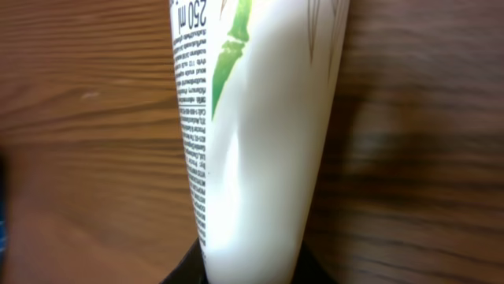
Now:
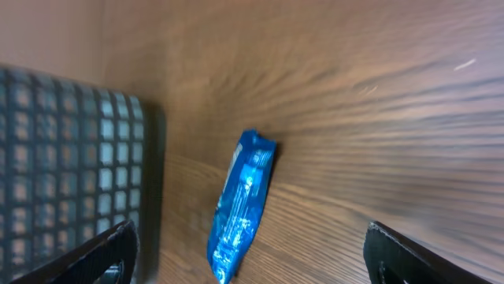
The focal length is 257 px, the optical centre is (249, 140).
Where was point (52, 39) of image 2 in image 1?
out of view
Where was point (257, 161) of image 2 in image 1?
out of view
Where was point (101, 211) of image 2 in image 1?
out of view
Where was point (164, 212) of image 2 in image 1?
out of view
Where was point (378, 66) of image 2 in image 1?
[50, 89]
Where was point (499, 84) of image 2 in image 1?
[107, 118]
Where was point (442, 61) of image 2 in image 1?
[81, 92]
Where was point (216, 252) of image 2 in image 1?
out of view
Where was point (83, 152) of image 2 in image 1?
out of view
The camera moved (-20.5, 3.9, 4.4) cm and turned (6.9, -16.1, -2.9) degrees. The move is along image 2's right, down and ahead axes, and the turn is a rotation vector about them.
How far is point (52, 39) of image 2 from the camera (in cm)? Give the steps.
In image 1: out of view, so can't triangulate
Depth by eye ≈ 62.1 cm
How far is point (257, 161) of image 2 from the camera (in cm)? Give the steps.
In image 1: out of view, so can't triangulate
Depth by eye ≈ 25.8 cm
